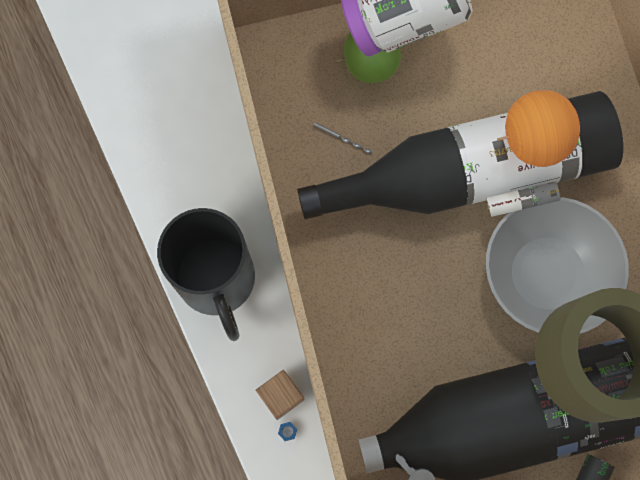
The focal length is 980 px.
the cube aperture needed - 31 millimeters
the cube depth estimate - 889 millimeters
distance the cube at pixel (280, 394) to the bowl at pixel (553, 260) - 292 millimeters
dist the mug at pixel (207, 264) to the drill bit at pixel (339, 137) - 181 millimeters
